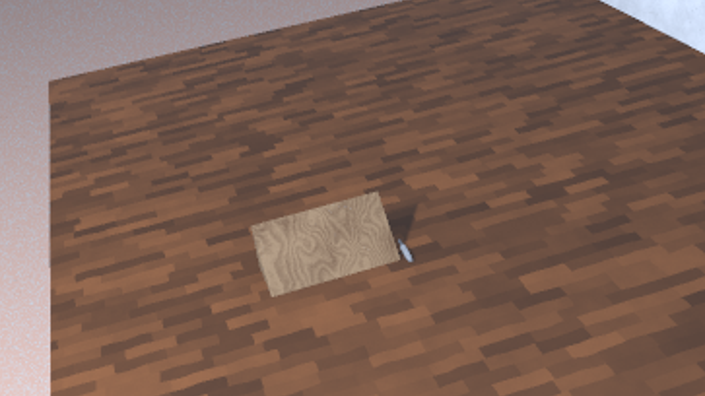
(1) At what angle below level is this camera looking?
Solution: 33°.
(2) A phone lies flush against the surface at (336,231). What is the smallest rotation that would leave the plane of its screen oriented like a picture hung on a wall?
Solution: 46°.
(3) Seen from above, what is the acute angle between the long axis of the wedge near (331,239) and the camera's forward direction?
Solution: 75°.
